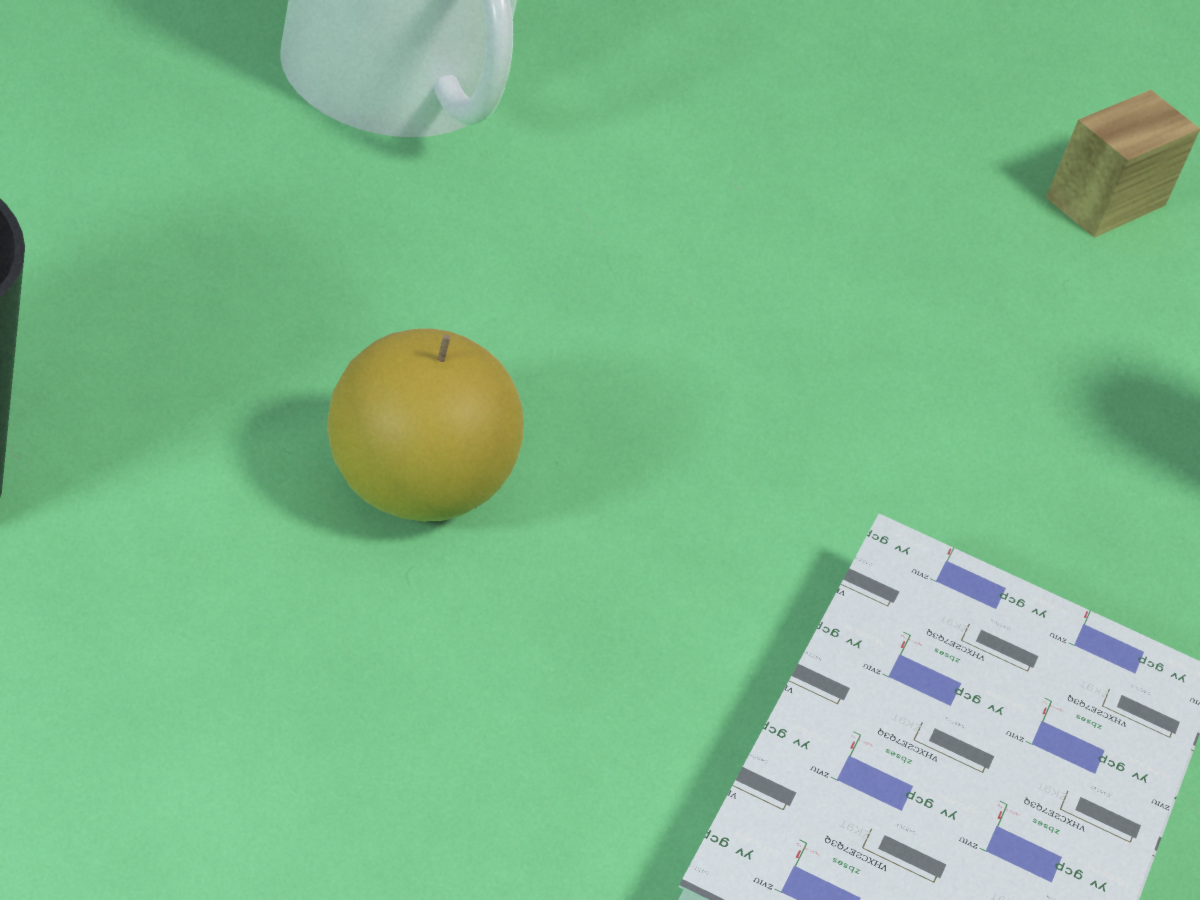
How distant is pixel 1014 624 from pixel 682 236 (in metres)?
0.23

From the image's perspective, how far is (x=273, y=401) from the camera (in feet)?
3.24

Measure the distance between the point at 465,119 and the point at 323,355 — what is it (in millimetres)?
124

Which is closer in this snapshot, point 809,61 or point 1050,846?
point 1050,846

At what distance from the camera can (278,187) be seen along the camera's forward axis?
3.512 ft

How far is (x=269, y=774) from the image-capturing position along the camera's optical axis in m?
0.87

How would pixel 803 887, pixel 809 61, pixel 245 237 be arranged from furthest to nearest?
1. pixel 809 61
2. pixel 245 237
3. pixel 803 887

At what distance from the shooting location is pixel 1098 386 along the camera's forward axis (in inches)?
42.93

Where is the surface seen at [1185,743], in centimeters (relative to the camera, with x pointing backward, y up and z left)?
(-92.9, -9.7, -19.3)

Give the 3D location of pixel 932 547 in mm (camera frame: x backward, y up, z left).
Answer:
(-970, -34, -114)

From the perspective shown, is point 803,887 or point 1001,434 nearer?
point 803,887

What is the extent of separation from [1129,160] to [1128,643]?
0.25 m

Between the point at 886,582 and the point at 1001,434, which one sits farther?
the point at 1001,434

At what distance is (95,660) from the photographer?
0.89 m

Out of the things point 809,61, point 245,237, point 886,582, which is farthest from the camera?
point 809,61

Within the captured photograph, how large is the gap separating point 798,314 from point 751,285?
0.072 ft

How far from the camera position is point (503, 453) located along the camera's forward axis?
935 mm

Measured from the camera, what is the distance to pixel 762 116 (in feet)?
3.83

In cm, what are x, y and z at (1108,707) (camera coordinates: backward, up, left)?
(-93.3, -8.5, -16.8)

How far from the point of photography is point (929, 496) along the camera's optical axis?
3.363ft

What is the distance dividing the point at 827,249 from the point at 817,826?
1.030 feet

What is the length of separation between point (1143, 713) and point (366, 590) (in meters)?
0.26

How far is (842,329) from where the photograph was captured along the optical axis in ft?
3.55
